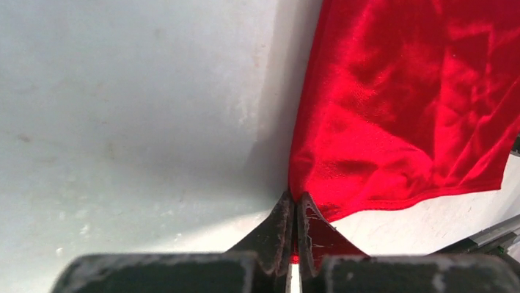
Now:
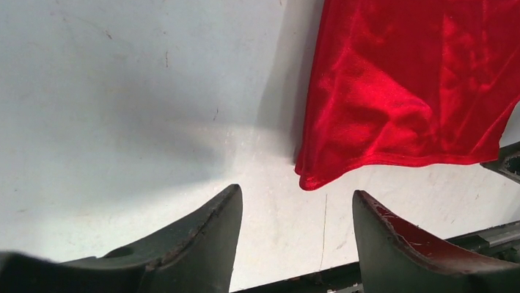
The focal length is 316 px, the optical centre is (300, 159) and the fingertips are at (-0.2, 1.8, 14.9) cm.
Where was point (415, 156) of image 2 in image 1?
[404, 199]
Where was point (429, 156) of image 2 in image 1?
[419, 195]
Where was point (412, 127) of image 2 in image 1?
[402, 172]
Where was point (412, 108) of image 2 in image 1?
[402, 154]
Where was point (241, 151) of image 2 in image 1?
[230, 208]
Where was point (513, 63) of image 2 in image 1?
[517, 88]
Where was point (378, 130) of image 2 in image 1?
[364, 180]
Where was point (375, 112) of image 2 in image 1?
[361, 164]
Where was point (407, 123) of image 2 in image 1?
[396, 169]
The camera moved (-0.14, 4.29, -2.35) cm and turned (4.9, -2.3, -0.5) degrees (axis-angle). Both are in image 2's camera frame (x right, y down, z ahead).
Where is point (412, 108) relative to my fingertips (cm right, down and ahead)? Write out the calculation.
In image 1: (402, 154)
Lens distortion: small
Corrected for the turn = (402, 154) rotated by (-4.9, 2.3, 0.5) degrees = (416, 182)
Shift in y = 182 - 108 = 74 px
Pixels from centre = 182 - 159 = 23 px
Depth = (focal length · move down - pixels from centre · move ahead) / shift = (316 · 4.29 - 23 · (-2.35)) / 74 = (1355.64 - (-54.05)) / 74 = 1409.69 / 74 = 19.0 cm
Right of the camera = (x - centre x) · depth / focal length = (412 - 300) · 19.0 / 316 = 6.7 cm
Down from the camera = (y - centre y) · depth / focal length = (108 - 159) · 19.0 / 316 = -3.1 cm
From the fingertips = (right, down, depth) - fingertips = (6.7, -3.1, 19.0) - (-0.2, 1.8, 14.9) = (6.9, -4.9, 4.1) cm
Is that point where the fingertips would close? no
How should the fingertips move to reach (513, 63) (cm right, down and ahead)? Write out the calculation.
In image 1: (517, 88)
Lens distortion: small
Corrected for the turn = (517, 88) rotated by (-4.9, 2.3, 0.5) degrees = (533, 116)
Shift in y = 116 - 63 = 53 px
Pixels from centre = 116 - 159 = -43 px
Depth = (focal length · move down - pixels from centre · move ahead) / shift = (316 · 4.29 - (-43) · (-2.35)) / 53 = (1355.64 - 101.05) / 53 = 1254.59 / 53 = 23.7 cm
Right of the camera ≈ 16.1 cm
Down from the camera ≈ -7.3 cm
From the fingertips = (right, down, depth) - fingertips = (16.1, -7.3, 23.7) - (-0.2, 1.8, 14.9) = (16.3, -9.1, 8.8) cm
Is that point where the fingertips would close? no
